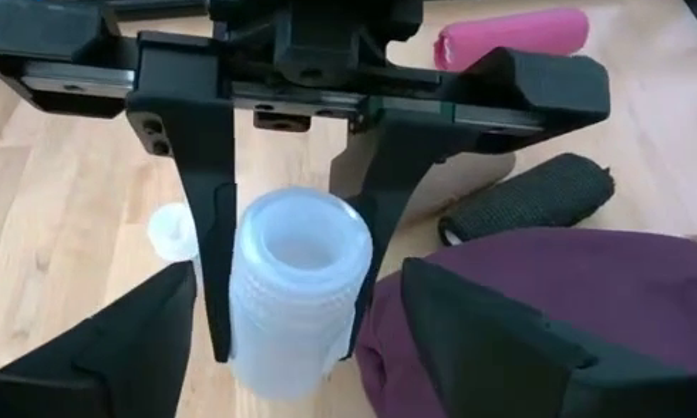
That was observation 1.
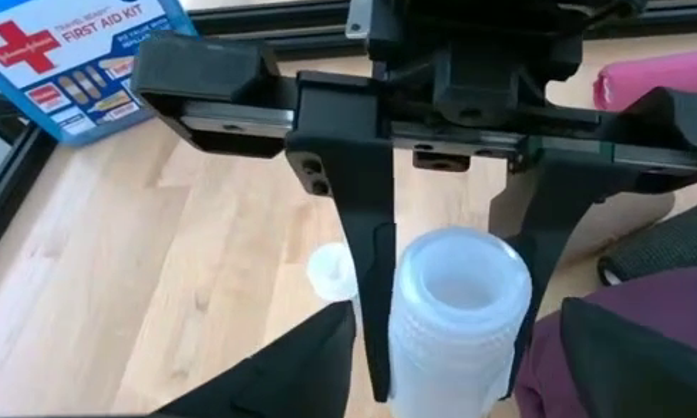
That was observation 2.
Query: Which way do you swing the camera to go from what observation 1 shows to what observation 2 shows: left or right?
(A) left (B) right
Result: (A) left
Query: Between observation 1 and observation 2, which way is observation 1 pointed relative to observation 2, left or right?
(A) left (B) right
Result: (B) right
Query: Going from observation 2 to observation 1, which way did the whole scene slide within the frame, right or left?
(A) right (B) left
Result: (B) left
